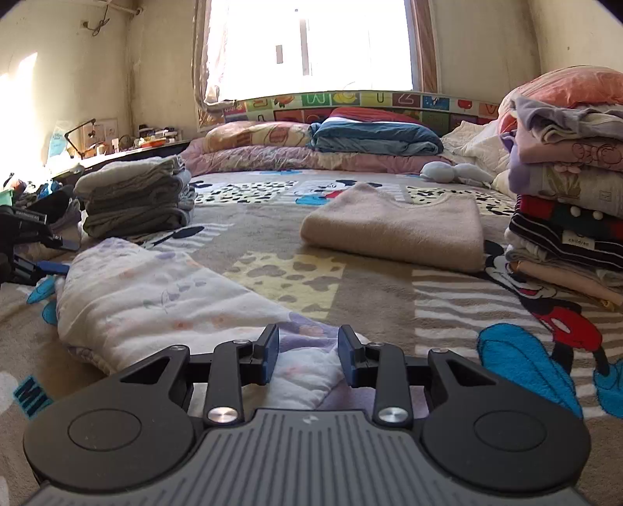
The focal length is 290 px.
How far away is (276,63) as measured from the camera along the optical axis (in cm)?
147.2

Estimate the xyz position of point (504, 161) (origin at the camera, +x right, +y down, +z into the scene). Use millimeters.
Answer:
(740, -382, 862)

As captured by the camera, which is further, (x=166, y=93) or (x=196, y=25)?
(x=166, y=93)

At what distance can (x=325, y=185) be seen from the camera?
818 mm

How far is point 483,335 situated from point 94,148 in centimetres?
214.4

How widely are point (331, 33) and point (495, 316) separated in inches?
71.80

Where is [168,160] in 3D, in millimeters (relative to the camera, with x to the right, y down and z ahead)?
(-268, -197, 487)

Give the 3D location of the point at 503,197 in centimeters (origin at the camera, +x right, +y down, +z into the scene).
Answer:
(54.9, -18.3, 66.6)

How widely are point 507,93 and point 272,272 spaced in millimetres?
1737

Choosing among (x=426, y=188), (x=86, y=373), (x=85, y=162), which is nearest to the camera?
(x=86, y=373)

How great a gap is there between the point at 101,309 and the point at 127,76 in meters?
2.513

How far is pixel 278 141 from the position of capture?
4.097 feet

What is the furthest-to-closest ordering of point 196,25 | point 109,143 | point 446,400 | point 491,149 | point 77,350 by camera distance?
point 109,143
point 196,25
point 491,149
point 77,350
point 446,400

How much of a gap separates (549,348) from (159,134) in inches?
79.18

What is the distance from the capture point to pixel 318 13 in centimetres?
129.4

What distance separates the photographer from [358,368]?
9.1 centimetres

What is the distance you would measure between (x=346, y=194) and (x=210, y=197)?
0.427m

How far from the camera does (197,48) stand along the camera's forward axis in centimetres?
132.1

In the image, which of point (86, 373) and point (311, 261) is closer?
point (86, 373)

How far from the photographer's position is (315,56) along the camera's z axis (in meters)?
1.432

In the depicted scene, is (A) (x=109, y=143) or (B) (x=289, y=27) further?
(A) (x=109, y=143)

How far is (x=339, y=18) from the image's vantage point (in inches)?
50.79

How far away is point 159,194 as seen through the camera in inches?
19.64
